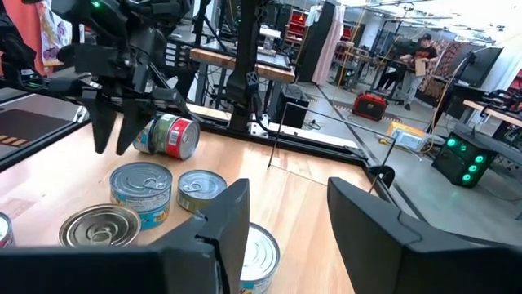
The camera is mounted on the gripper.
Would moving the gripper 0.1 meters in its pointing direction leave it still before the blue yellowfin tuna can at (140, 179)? yes
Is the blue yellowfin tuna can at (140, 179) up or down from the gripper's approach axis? down
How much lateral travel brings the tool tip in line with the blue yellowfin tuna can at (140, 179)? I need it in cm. left by 18.9 centimeters
